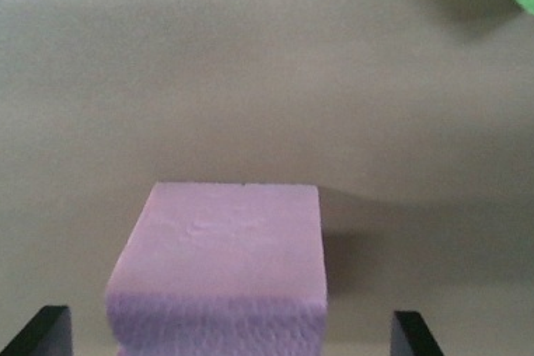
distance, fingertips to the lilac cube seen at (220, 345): 2.4 centimeters
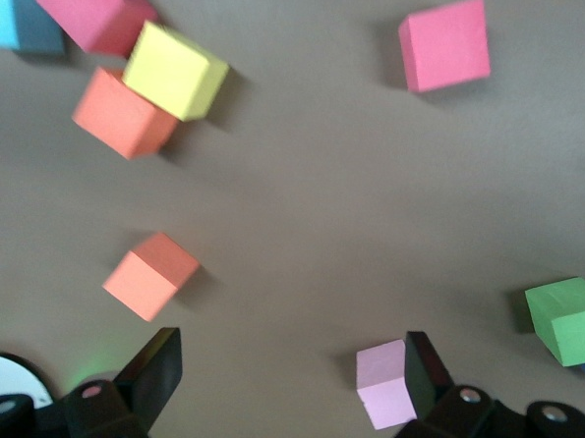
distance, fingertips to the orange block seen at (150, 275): 28.3 centimeters
